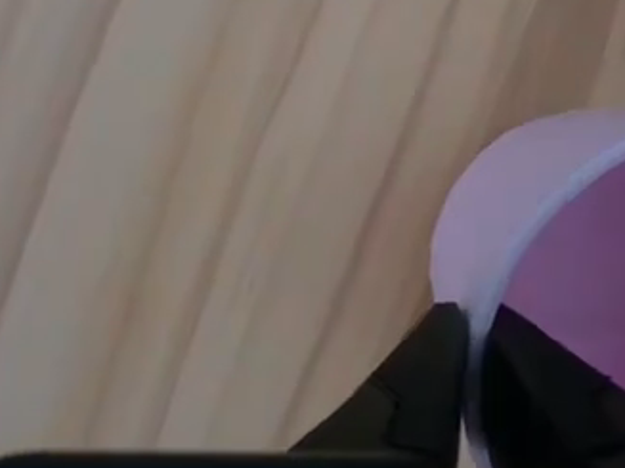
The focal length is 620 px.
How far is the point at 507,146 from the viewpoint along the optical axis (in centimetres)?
15.5

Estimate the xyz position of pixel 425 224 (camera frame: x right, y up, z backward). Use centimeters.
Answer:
(3.4, 0.3, -18.4)

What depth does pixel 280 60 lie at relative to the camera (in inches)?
7.38

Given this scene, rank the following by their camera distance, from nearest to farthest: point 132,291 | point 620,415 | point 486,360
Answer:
1. point 620,415
2. point 486,360
3. point 132,291

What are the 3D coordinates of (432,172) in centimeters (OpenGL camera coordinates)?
(3.6, 1.8, -18.3)

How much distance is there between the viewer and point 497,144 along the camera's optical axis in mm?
170

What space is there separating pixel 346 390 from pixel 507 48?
0.374 ft

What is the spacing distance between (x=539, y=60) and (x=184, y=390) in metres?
0.146

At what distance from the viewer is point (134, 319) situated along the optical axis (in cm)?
19.7

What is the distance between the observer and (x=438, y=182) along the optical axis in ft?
0.599

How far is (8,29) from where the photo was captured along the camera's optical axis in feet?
0.650

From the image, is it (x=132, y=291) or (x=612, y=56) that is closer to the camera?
(x=612, y=56)

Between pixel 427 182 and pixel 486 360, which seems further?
pixel 427 182

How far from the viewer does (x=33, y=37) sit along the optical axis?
0.197 m

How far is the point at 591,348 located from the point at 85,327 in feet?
0.490

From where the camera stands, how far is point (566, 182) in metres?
0.084

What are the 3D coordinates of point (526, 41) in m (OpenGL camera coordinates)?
(0.064, 0.058, -0.177)

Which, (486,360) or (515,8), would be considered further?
(515,8)

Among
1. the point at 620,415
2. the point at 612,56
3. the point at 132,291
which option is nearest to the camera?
the point at 620,415

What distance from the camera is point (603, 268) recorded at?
0.533ft

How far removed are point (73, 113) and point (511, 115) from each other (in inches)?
5.11

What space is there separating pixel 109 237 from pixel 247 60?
0.067 m

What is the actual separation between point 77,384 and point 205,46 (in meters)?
0.109
